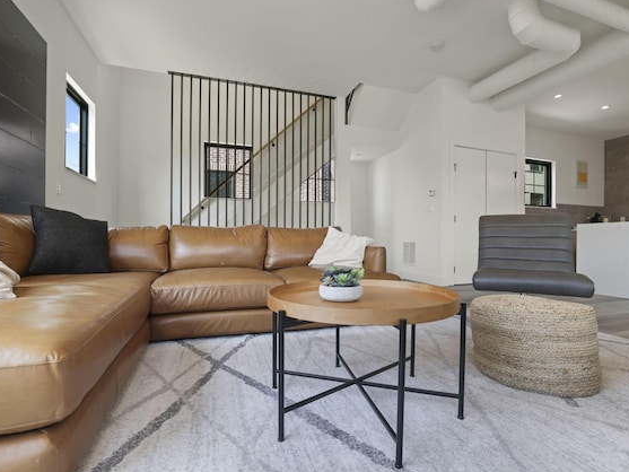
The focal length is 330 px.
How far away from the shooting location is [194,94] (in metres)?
5.38

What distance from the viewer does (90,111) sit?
4.03m

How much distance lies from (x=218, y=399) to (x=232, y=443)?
315 millimetres

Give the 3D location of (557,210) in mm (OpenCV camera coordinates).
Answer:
(4718, -492, 6264)

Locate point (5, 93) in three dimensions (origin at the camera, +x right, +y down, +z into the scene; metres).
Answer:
(-2.09, -0.97, 2.24)

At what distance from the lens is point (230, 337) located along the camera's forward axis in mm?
2188

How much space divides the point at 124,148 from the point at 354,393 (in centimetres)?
543

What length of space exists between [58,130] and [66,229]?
1520 millimetres

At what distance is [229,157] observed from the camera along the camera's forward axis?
237 inches

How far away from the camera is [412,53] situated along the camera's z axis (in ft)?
12.7

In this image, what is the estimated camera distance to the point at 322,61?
4097 millimetres

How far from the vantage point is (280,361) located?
1083 millimetres

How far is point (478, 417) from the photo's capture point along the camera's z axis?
4.04ft

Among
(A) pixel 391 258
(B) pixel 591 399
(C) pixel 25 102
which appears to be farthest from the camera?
(A) pixel 391 258

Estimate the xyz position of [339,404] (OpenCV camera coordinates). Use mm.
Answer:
(102, 689, 1327)

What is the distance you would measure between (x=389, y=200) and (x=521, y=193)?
7.49 ft

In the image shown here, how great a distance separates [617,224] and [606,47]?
6.56 ft

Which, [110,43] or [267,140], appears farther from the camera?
[267,140]

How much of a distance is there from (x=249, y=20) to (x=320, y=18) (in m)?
0.73

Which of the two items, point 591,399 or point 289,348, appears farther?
point 289,348

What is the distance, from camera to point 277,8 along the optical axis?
124 inches

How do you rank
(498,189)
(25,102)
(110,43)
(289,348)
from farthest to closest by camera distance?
(498,189) > (110,43) > (25,102) > (289,348)

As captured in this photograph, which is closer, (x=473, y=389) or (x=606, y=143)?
(x=473, y=389)
